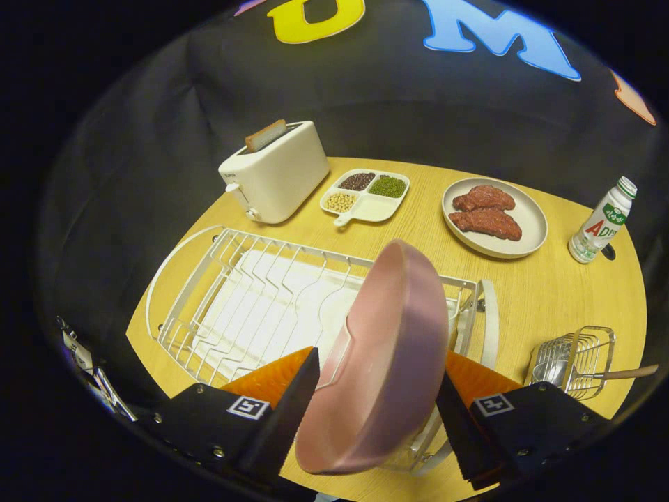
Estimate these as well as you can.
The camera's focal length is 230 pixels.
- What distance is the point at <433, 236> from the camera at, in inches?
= 13.1
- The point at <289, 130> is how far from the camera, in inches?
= 15.5
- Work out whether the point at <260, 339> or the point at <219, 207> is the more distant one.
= point at <219, 207>
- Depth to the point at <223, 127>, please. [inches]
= 25.3
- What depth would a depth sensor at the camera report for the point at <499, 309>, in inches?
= 8.9
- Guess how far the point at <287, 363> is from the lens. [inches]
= 4.5
